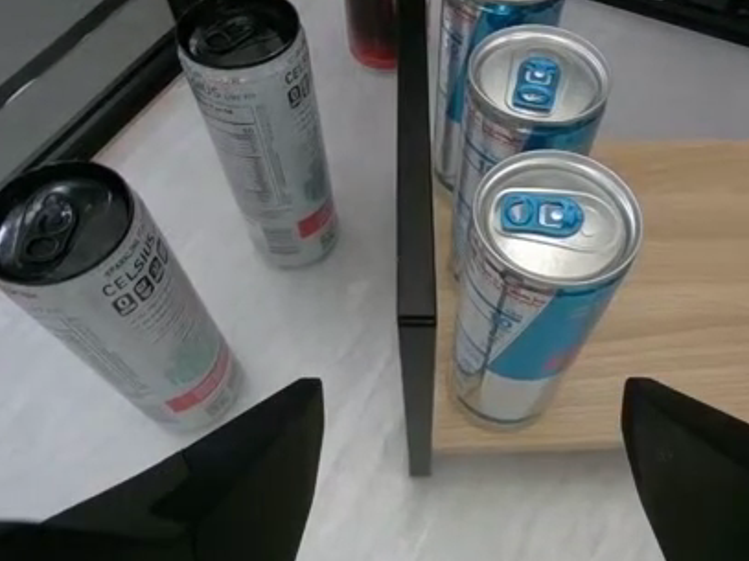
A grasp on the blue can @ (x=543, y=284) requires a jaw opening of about 0.050 metres.
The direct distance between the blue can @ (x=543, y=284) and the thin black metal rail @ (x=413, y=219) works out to 0.044 metres.
